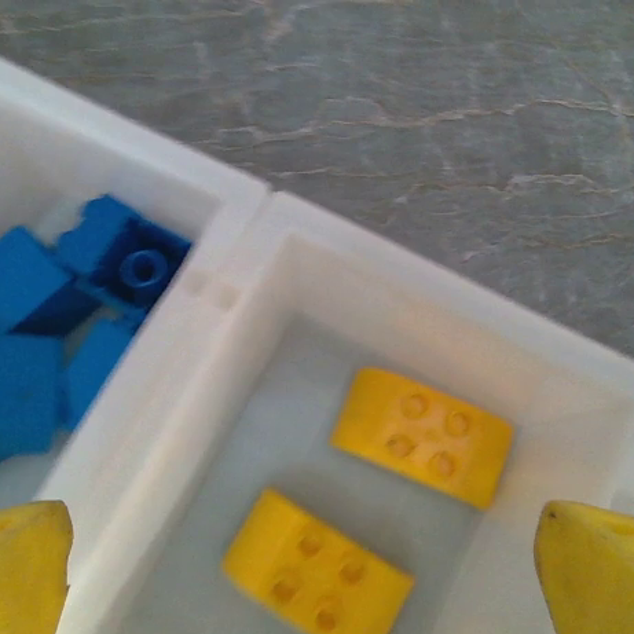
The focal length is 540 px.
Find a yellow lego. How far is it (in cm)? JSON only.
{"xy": [289, 560], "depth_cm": 17.7}
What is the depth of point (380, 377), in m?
0.199
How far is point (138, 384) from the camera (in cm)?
13.7
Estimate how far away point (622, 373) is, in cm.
13.6
